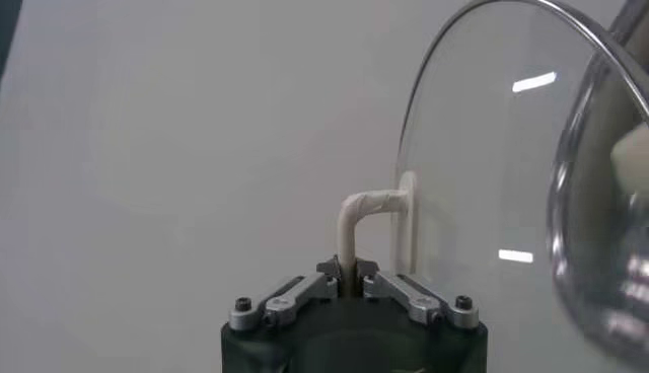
Camera-to-spot at pixel x=159, y=39 range (centimetres)? Reply in plain English. That's 65.5 cm.
Tell me the distance from the camera to the spot at pixel x=372, y=53. I need it in centimetres. Reply in plain English. That's 59.1 cm.
does the camera sit more than 93 cm from the spot at pixel x=290, y=157
Return a boolean. false
